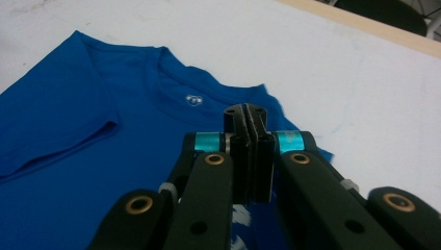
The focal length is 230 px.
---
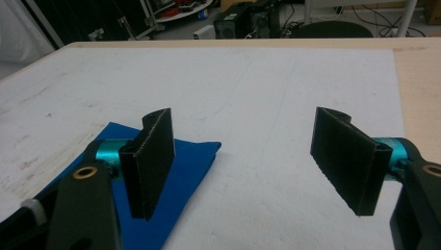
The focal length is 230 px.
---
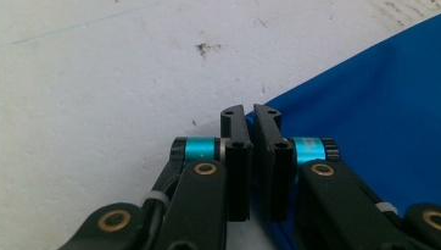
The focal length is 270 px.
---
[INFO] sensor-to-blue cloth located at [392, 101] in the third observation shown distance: 12.9 cm
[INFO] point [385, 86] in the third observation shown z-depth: 13.5 cm
